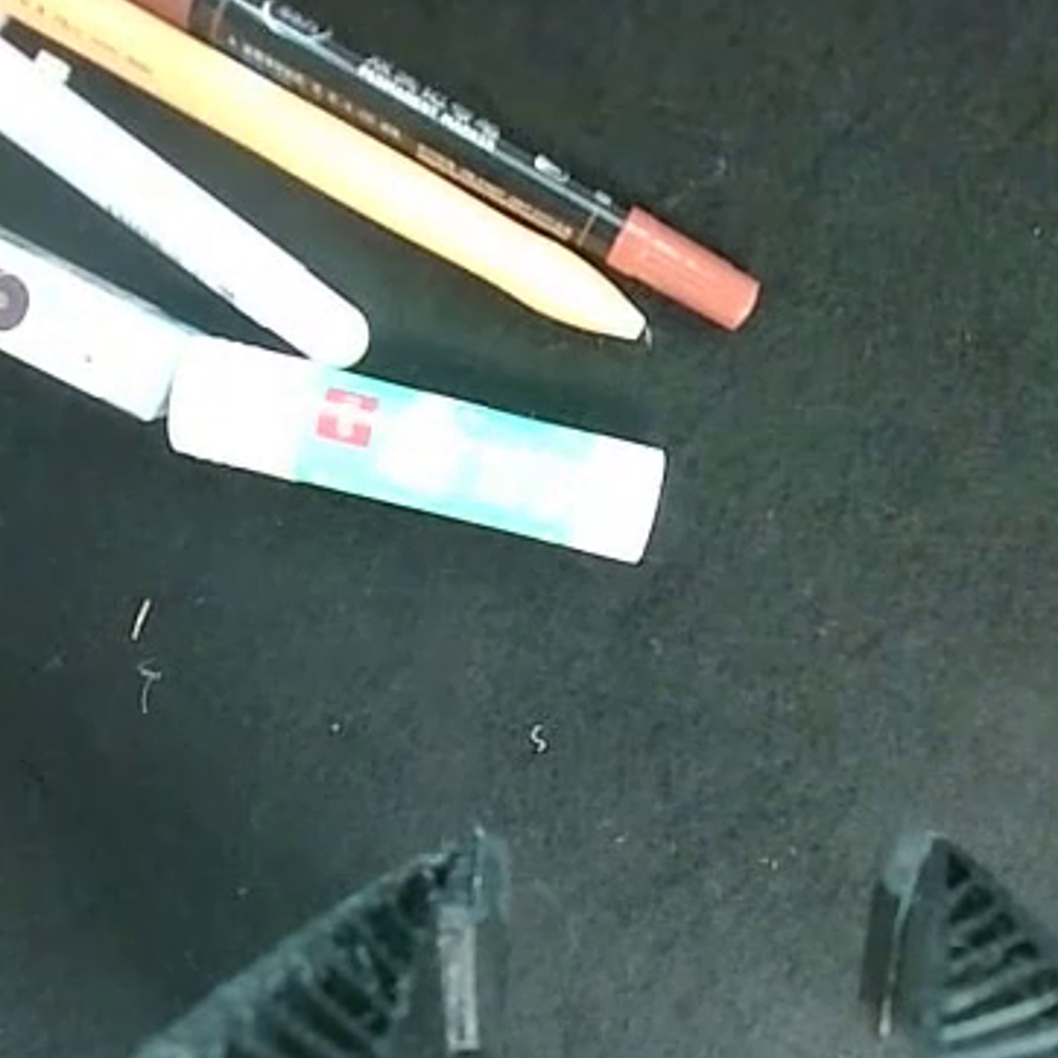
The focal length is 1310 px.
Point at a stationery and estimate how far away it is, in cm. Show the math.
Position in the image: (179, 217)
Opposite edges: (73, 189), (120, 125)
Apparent size = sqrt((120 - 73)^2 + (189 - 125)^2) = 79 px
True size: about 1.3 cm
Distance from the camera = focal length * true size / apparent size = 1310 * 1.3 / 79 = 21.6 cm
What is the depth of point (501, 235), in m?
0.22
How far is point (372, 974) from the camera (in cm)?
11.2
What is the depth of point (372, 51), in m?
0.22
